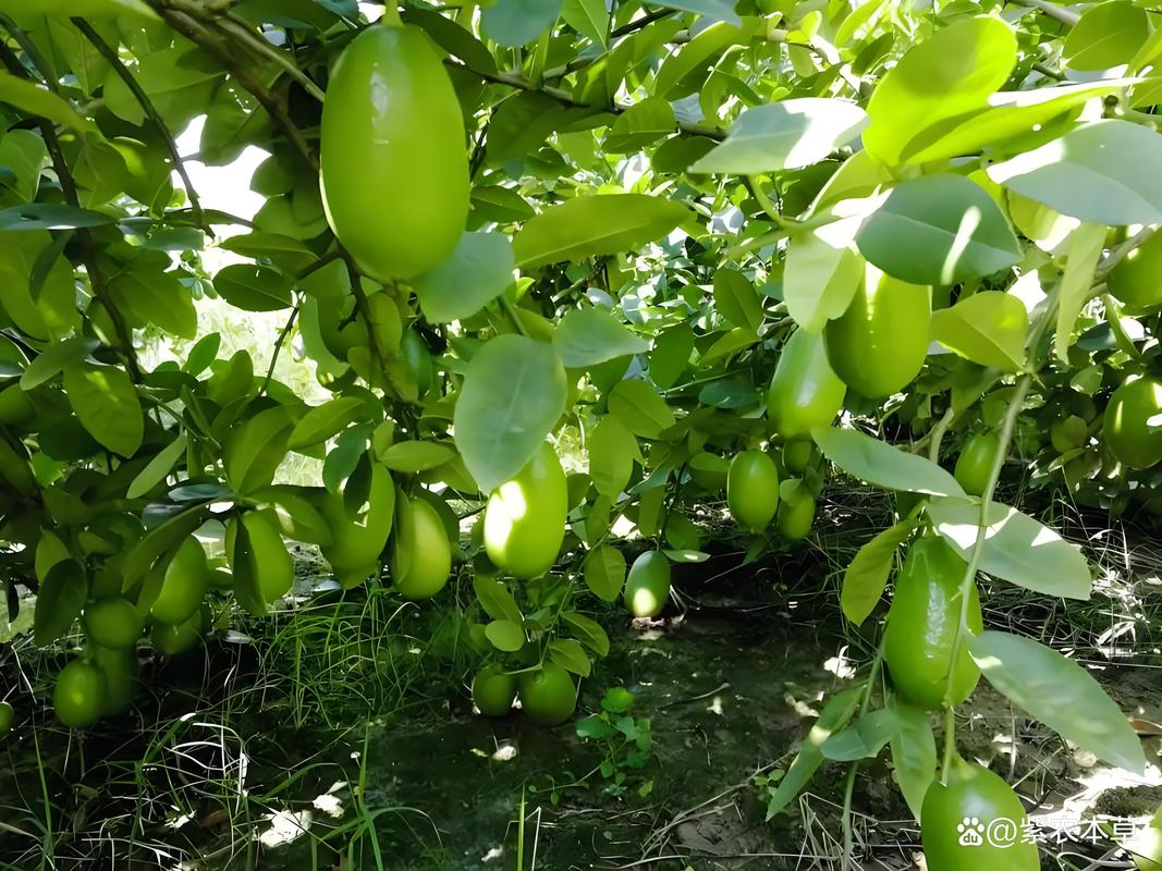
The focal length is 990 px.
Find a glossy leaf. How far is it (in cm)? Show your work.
Position in the image: (594, 227)
Opposite edges: (513, 245), (684, 208)
Apparent size = sqrt((684 - 513)**2 + (245 - 208)**2) = 175 px
True size ~ 7.5 cm
Distance from the camera = focal length * true size / apparent size = 990 * 7.5 / 175 = 42.4 cm
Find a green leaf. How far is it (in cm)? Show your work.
Position in the image: (1006, 121)
Opposite edges: (906, 156), (1137, 80)
Apparent size = sqrt((1137 - 906)**2 + (156 - 80)**2) = 243 px
True size ~ 8.1 cm
Distance from the camera = focal length * true size / apparent size = 990 * 8.1 / 243 = 33.0 cm
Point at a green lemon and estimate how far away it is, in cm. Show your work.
Position in the image: (393, 154)
Opposite edges: (386, 23), (402, 277)
Apparent size = sqrt((402 - 386)**2 + (277 - 23)**2) = 255 px
True size ~ 8.9 cm
Distance from the camera = focal length * true size / apparent size = 990 * 8.9 / 255 = 34.6 cm
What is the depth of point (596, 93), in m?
0.60
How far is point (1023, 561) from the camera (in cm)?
46.7
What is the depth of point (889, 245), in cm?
34.1
